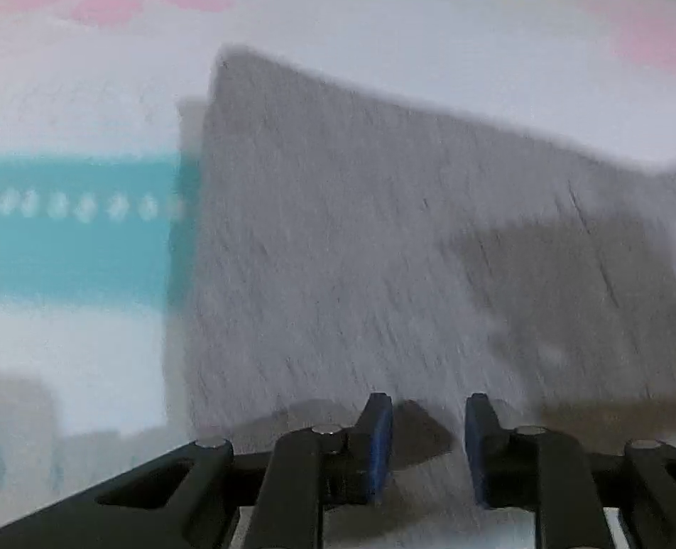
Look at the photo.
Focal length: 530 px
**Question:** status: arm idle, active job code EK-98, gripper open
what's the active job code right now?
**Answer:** the active job code is EK-98.

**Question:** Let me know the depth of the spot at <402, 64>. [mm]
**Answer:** Around 411 millimeters.

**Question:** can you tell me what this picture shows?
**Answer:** a black gripper is held over a piece of grey cloth lying on a white surface with teal and pink patches.

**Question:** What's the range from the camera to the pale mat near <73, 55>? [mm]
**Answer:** About 380 millimeters from the camera.

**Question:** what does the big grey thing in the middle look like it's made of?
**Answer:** it looks like it's made of soft fabric.

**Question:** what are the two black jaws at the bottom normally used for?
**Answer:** they're normally used for gripping and picking things up.

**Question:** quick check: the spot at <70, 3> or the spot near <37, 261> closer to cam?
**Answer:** I'd say the spot near <37, 261>.

